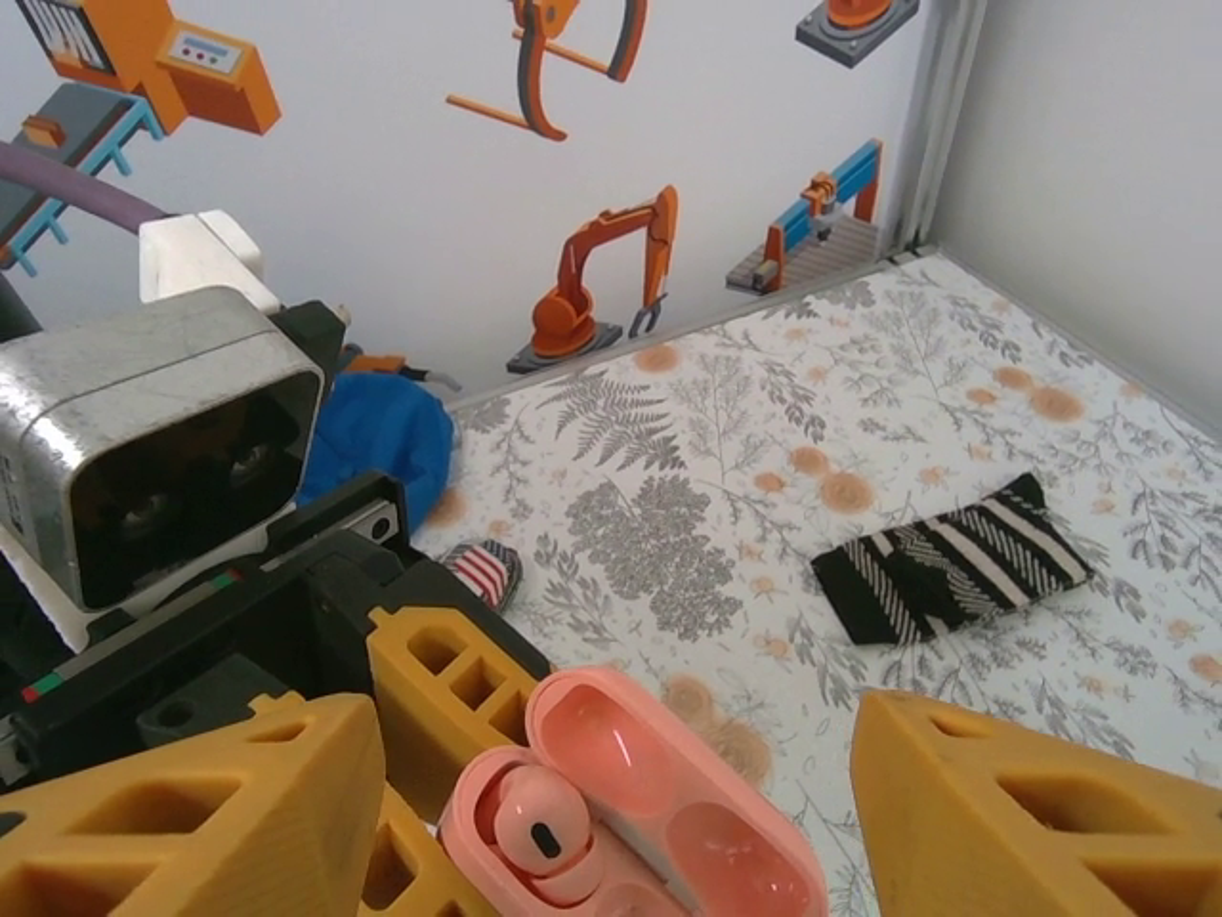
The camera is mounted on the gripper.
If told to leave out the wider object, which of the earbud @ (541,820) or the striped black sock @ (905,583) would you keep?
the earbud

If you moved each item into the custom-cut foam slot meant for the other, which would drop in easily, the earbud @ (541,820) or the striped black sock @ (905,583)?
the earbud

Sweeping your eyes across this photo in one direction, from which side, right or left, should you start so that the earbud @ (541,820) is seen before the striped black sock @ (905,583)?
left

Consider two statements: the striped black sock @ (905,583) is to the right of the earbud @ (541,820), and the striped black sock @ (905,583) is to the left of the earbud @ (541,820). Which statement holds, the first claim or the second claim?
the first claim

Assuming grippers parked at each side edge of the image and the closer one picks things up, will the left gripper pick up the blue cloth @ (384,425)?
yes

If the blue cloth @ (384,425) is the target, which direction of camera turn would correct the aim, right or left?
left

